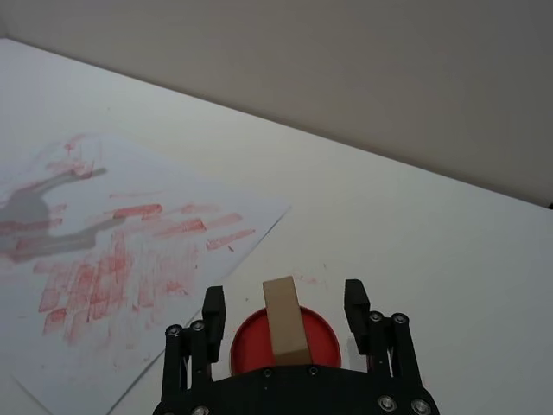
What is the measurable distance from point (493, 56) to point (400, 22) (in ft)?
0.26

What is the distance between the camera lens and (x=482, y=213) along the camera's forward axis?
0.30 metres

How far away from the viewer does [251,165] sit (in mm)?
365

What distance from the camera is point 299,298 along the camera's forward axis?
9.69 inches

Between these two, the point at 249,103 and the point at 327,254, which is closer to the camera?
the point at 327,254

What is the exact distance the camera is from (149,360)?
210 millimetres

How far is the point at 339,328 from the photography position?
230mm

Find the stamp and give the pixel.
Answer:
(285,319)

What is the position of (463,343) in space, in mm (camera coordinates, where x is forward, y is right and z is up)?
(223, 125, -90)

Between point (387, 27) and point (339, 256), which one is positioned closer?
point (339, 256)

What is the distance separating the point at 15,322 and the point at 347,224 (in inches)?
10.19

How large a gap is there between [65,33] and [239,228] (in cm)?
54.3

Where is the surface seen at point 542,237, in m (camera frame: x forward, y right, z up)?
(0.282, 0.225, -0.025)

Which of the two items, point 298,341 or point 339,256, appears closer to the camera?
point 298,341

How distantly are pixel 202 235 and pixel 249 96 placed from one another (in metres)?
0.23

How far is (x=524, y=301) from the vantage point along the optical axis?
245 millimetres

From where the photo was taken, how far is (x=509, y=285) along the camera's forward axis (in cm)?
25.4

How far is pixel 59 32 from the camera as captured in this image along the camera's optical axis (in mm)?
591
